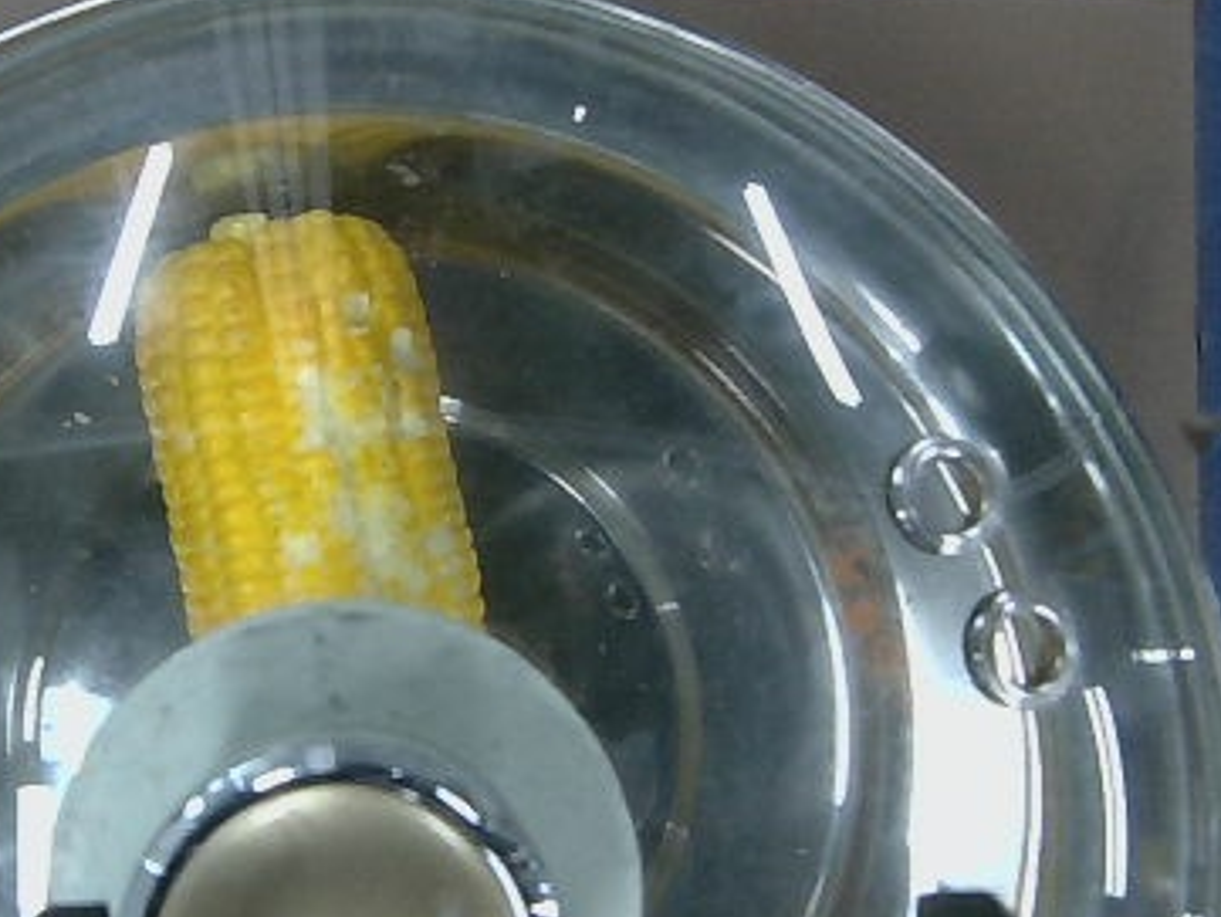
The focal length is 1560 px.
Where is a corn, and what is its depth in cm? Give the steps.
Pixel: (306, 424)
Opposite edges: (158, 460), (436, 404)
Apparent size = √((436 - 158)² + (460 - 404)²) = 284 px
Actual size ≈ 4.8 cm
Depth = focal length · actual size / apparent size = 1560 · 4.8 / 284 = 26.4 cm
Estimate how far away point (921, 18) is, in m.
0.35
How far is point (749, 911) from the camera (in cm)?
27.4
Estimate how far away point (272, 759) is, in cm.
16.1
